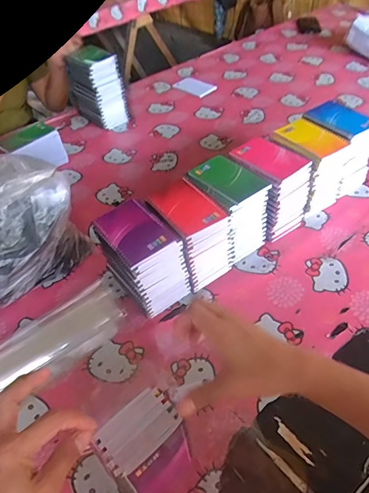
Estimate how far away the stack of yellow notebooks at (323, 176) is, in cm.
80.0
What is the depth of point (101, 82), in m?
1.078
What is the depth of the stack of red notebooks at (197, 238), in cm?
69.3
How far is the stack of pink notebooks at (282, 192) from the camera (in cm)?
76.6
